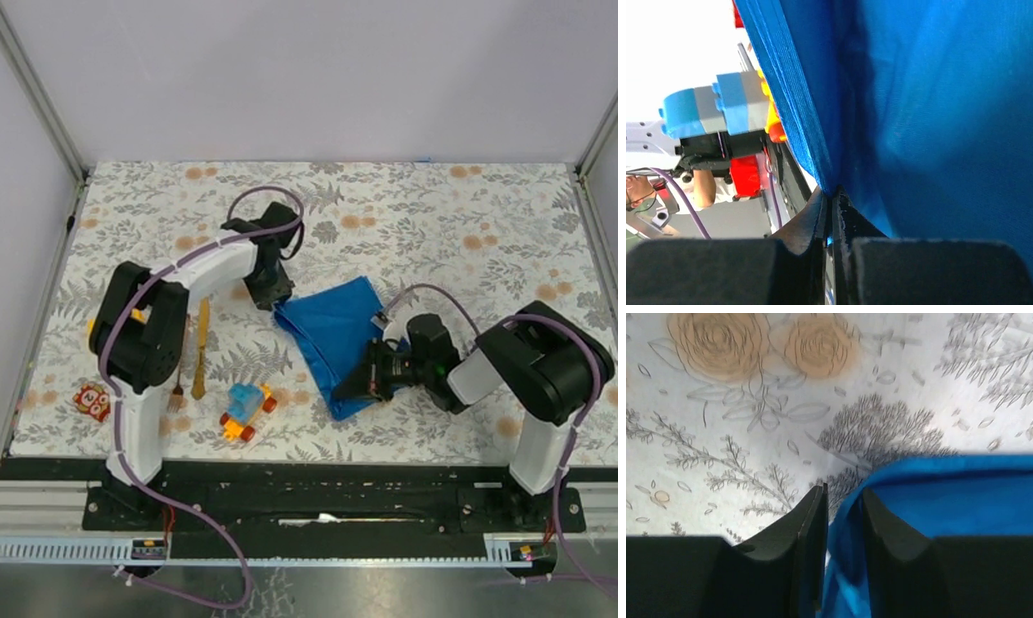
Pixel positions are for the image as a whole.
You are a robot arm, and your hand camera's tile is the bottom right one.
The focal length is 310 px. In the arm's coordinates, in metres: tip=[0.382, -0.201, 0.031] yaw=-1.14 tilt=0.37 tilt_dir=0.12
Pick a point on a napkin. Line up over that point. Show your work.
Napkin: pixel (1006, 490)
Where the gripper would land: (839, 470)
Gap right in the image ≈ 0.094 m
Gap up in the image ≈ -0.014 m
Image right, in the arm's axes = (cos(yaw), sin(yaw)) = (cos(-1.14), sin(-1.14)) = (0.418, -0.909)
Image up, in the arm's axes = (-sin(yaw), cos(yaw)) = (0.909, 0.418)
Move = gap right * image right + gap up * image up = 0.094 * (0.418, -0.909) + (-0.014) * (0.909, 0.418) = (0.027, -0.091) m
Goal = tip + move = (0.382, -0.201) + (0.027, -0.091) = (0.409, -0.292) m
Distance to move = sqrt(0.027^2 + (-0.091)^2) = 0.095 m
Lined up to begin with (within 0.02 m)? 0.095 >= 0.02, so no
